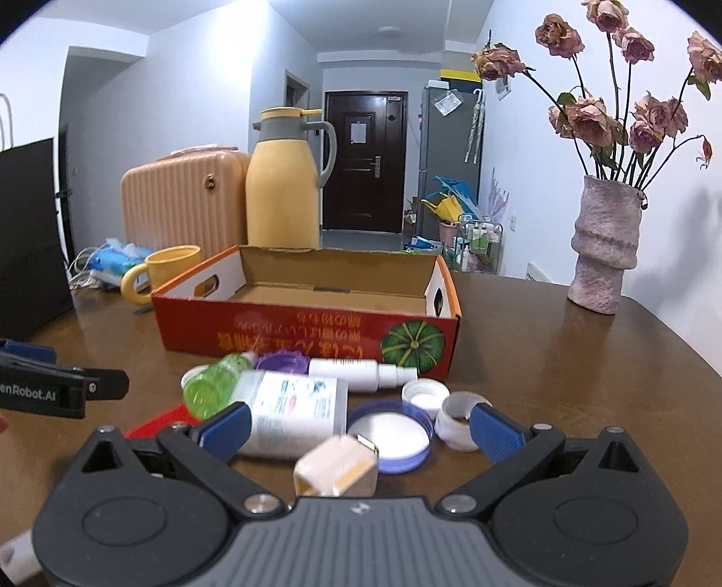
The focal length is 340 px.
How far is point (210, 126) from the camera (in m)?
2.357
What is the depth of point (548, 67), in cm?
97.7
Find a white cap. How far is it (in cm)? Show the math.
Pixel: (392, 375)
Endpoints: (378, 376), (417, 376)
Size in pixels = 417 - 378 = 39 px
Physical size ≈ 3.6 cm
Distance from the camera = focal length × physical size / size in pixels = 340 × 3.6 / 39 = 31.4 cm
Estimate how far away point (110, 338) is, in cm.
36.4
